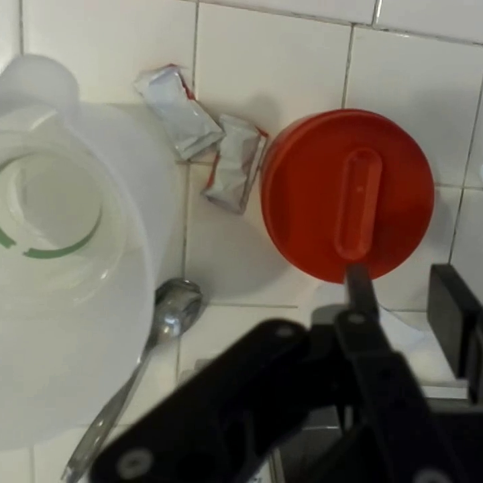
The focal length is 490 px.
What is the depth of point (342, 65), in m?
0.366
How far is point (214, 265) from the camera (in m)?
0.388
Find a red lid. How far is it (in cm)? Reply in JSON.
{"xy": [347, 176], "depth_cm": 31.6}
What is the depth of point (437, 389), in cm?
43.0
